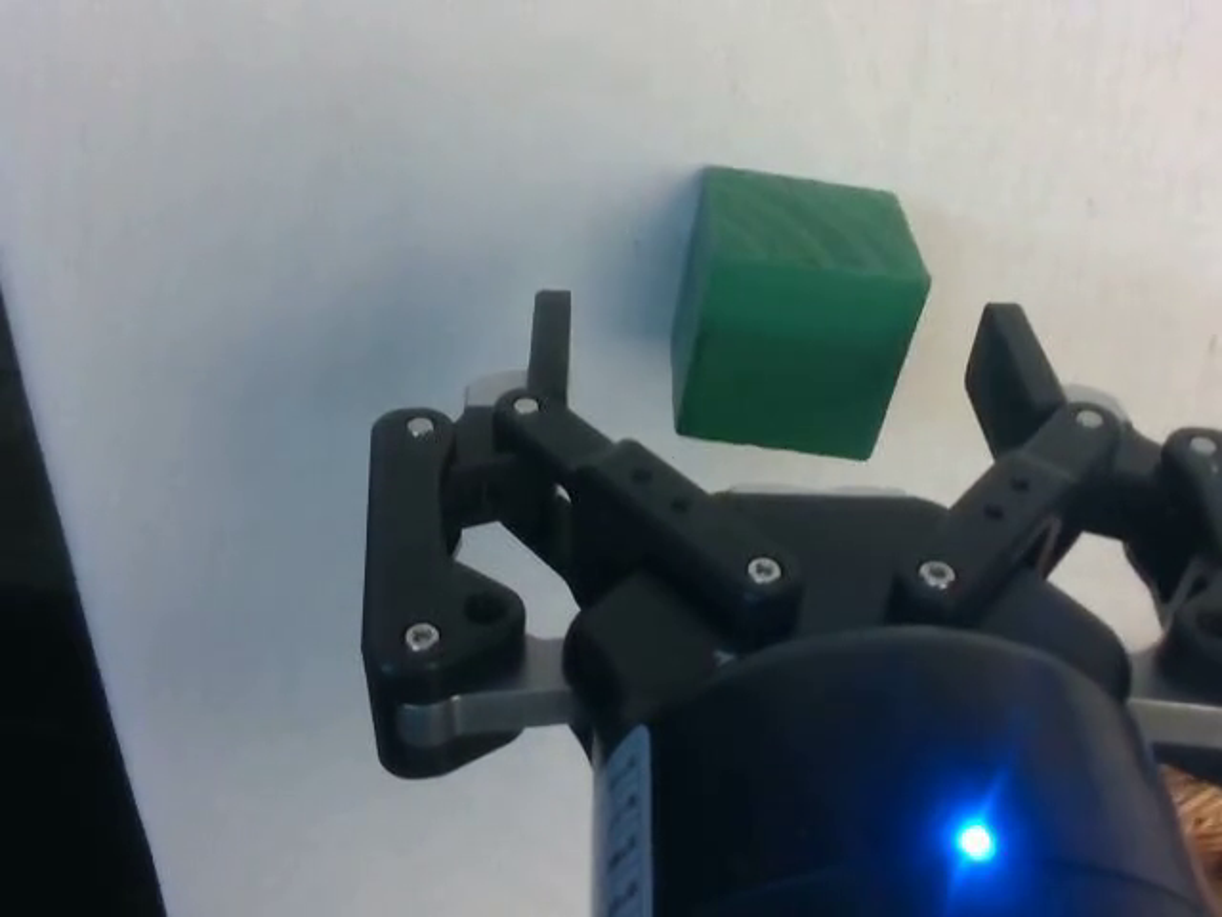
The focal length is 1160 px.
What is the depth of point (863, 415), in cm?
27.4
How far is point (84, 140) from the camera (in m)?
0.29
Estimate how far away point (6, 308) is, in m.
0.32
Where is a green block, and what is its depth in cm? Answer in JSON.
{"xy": [804, 295], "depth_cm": 25.6}
